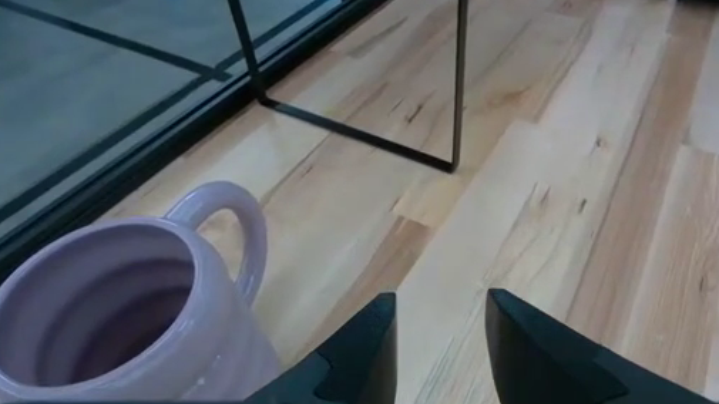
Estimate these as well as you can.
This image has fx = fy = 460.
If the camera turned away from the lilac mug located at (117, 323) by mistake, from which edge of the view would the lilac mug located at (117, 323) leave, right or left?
Left

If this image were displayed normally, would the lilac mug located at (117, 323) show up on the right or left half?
Left

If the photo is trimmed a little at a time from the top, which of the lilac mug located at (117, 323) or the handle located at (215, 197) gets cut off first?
The handle

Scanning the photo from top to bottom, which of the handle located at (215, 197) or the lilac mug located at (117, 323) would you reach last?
The lilac mug

